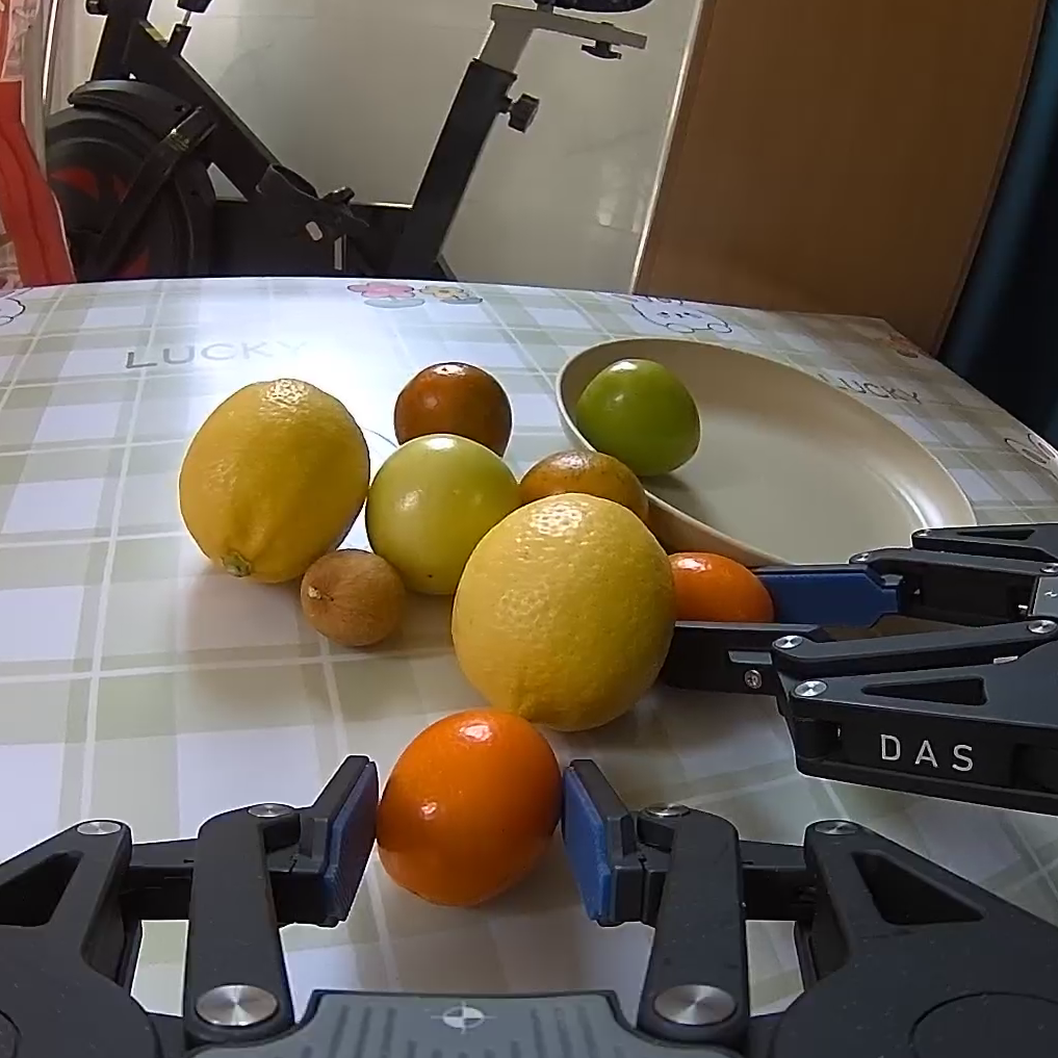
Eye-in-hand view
(1) Project the centers of the green fruit near (634, 413) and the orange near (471, 798) onto the image's horizontal axis. Which end of the resulting interval, right or left, comes from the green fruit near (634, 413)?
Solution: Right.
(2) If the green fruit near (634, 413) were packed so it is in the same image column as the orange near (471, 798), would that mean pushing it right?
Solution: No.
(3) Using the usual image convention with the origin at the top-left corner, which has a smaller row index: the orange near (471, 798) or the green fruit near (634, 413)?
Solution: The green fruit.
(4) Which of the orange near (471, 798) or the green fruit near (634, 413) has the larger y coordinate if y increases upward in the image?
Solution: The green fruit.
(5) Does the green fruit near (634, 413) fail to be farther from the camera than the orange near (471, 798)?
Solution: No.
